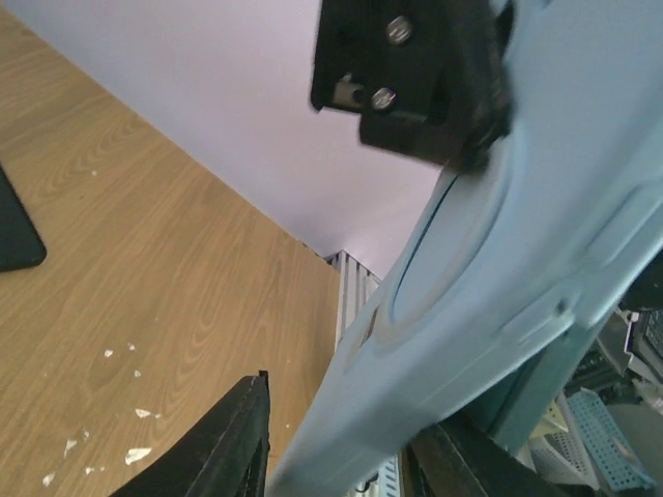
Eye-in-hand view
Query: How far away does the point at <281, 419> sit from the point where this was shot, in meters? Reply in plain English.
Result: Estimated at 0.461 m.
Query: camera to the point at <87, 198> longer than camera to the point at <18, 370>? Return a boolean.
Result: true
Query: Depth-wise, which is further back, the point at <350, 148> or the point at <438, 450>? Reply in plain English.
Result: The point at <350, 148> sits farther back.
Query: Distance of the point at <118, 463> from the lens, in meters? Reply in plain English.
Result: Around 0.320 m.
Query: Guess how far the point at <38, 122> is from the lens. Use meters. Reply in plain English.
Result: Around 0.453 m.
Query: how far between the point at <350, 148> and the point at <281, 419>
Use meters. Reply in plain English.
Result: roughly 0.424 m
